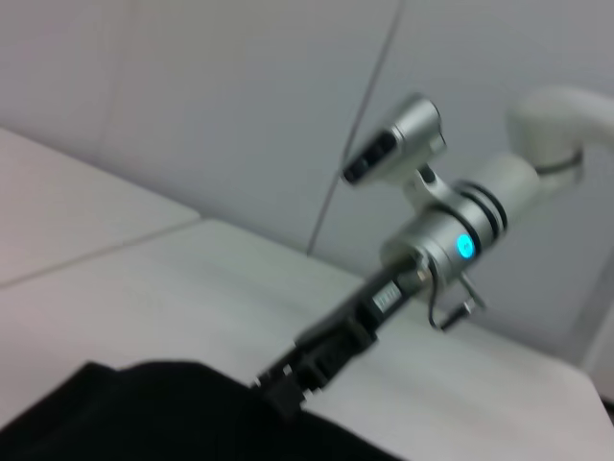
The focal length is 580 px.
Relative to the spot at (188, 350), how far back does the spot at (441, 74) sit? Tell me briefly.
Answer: My estimate is 309 mm.
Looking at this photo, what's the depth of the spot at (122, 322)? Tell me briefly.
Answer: Its depth is about 486 mm.
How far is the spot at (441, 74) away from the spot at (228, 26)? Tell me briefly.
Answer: Just about 308 mm.
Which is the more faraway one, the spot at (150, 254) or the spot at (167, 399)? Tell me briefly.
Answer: The spot at (150, 254) sits farther back.
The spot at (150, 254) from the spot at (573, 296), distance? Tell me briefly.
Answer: Straight line: 565 mm.
